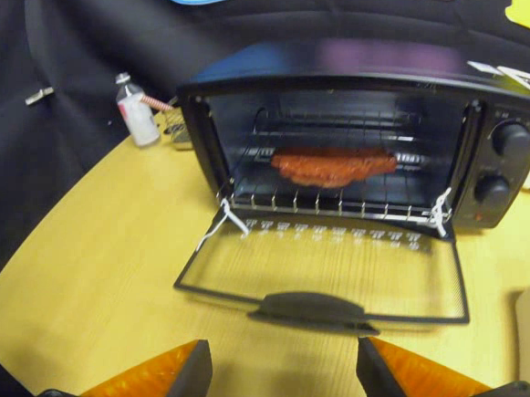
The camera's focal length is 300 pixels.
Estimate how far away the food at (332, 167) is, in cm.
32.0
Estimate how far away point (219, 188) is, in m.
0.345
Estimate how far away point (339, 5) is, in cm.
51.0
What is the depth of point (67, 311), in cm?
31.0
